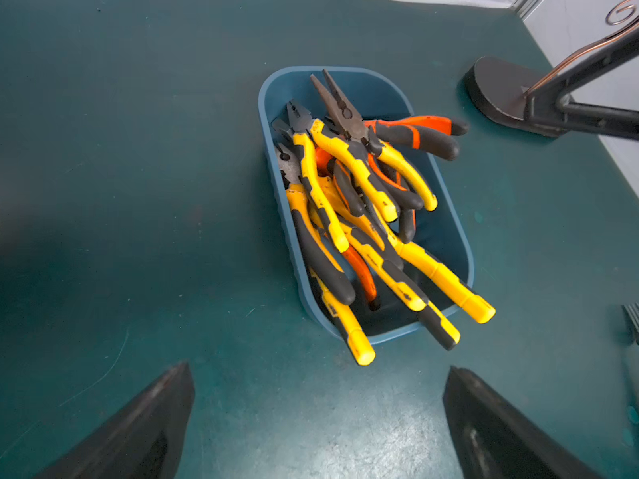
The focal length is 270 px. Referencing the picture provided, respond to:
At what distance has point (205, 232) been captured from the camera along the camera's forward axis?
0.816 ft

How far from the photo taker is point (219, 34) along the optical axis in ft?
1.05

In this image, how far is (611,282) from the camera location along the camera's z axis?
385mm

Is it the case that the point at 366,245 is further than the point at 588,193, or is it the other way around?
the point at 588,193

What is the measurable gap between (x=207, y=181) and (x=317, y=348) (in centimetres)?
18.3

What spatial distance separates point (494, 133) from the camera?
1.355 feet

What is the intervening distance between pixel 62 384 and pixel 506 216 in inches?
19.14

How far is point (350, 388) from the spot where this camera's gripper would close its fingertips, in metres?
0.17

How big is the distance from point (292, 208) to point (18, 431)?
230mm

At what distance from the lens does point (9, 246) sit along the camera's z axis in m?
0.21

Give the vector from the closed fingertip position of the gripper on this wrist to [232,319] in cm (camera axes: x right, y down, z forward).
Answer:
(-7.6, 1.6, 13.8)

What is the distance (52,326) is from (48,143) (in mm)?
150

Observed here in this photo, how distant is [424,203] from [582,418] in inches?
11.96

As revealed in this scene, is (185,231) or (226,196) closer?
(185,231)

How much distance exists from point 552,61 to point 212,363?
78.4 centimetres

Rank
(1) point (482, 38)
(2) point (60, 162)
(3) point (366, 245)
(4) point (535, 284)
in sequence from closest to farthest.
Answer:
1. (3) point (366, 245)
2. (2) point (60, 162)
3. (4) point (535, 284)
4. (1) point (482, 38)

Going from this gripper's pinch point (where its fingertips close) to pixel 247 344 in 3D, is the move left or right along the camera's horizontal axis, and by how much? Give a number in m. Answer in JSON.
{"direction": "left", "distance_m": 0.062}

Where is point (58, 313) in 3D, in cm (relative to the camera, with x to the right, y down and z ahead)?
(-19.6, 5.2, 20.3)

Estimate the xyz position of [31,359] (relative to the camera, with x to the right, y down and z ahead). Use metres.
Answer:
(-0.204, 0.079, 0.192)

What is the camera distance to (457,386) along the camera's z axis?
9.0cm

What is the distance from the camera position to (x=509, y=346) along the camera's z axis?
0.31m

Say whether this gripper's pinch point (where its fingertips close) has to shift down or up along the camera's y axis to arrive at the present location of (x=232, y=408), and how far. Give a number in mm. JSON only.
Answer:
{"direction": "down", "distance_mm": 77}

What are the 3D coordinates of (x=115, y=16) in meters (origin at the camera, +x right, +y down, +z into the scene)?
(-0.225, -0.230, 0.289)

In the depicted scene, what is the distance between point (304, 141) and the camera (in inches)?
8.96

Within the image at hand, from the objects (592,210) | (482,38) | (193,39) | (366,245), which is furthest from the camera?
(482,38)

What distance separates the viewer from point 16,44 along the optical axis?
251 millimetres

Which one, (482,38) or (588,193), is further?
(482,38)
